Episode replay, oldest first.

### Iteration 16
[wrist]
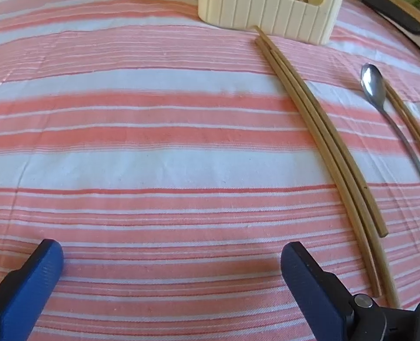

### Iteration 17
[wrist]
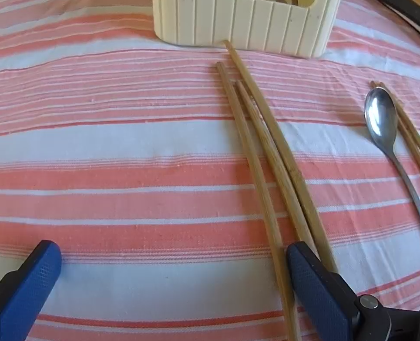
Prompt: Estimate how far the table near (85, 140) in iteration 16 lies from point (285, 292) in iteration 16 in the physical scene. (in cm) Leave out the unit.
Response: 13.3

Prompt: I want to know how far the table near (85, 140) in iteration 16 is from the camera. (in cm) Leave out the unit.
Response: 14.2

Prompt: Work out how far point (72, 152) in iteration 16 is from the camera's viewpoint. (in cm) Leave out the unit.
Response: 13.6

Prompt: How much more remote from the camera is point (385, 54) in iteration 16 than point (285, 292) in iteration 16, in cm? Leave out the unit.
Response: 21.0

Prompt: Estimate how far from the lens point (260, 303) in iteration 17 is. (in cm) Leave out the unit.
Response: 10.2

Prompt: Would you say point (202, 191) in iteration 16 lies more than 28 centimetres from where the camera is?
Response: no

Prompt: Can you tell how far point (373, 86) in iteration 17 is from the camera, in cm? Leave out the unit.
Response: 20.9

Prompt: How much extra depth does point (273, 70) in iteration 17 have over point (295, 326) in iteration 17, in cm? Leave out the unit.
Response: 10.0

